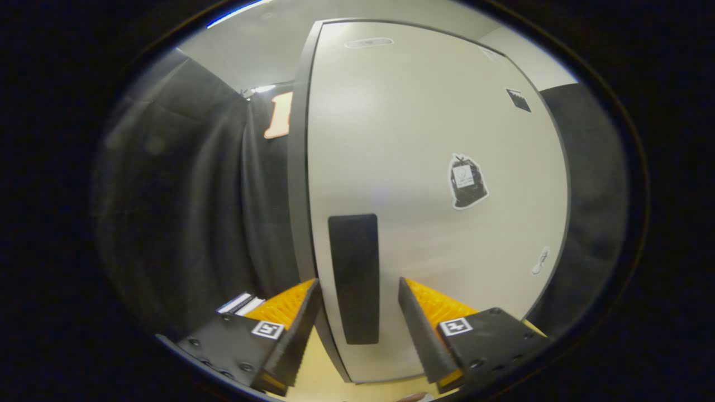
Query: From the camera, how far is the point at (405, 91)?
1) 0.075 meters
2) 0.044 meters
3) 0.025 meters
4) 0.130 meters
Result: 4
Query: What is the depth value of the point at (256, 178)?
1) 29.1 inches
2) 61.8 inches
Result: 1
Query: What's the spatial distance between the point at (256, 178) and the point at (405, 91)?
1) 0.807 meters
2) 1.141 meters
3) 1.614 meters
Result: 1
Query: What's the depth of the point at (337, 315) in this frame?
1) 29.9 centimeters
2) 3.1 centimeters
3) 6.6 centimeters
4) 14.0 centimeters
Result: 4
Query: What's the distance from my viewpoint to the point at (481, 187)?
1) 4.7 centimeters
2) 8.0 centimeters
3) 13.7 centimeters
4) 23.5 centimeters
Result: 3
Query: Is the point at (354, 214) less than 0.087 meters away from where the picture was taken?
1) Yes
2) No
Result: 2
